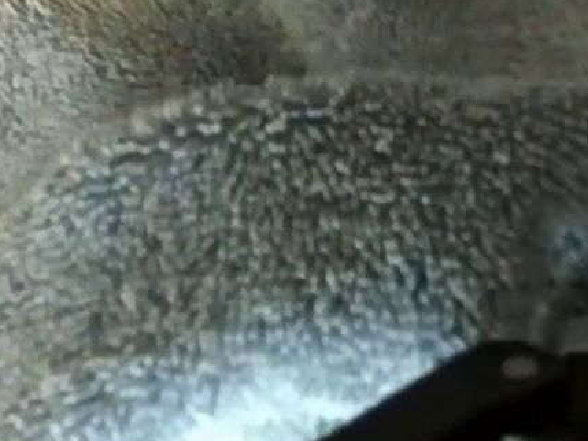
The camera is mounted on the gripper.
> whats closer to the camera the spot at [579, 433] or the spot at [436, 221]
the spot at [579, 433]
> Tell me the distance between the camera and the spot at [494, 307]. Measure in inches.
approx. 5.7 inches
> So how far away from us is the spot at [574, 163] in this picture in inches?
approx. 5.7 inches
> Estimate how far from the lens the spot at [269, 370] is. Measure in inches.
approx. 5.7 inches
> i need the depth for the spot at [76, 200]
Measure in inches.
approx. 5.9 inches
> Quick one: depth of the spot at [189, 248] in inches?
approx. 5.8 inches
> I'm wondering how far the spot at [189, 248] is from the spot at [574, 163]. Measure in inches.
approx. 2.2 inches
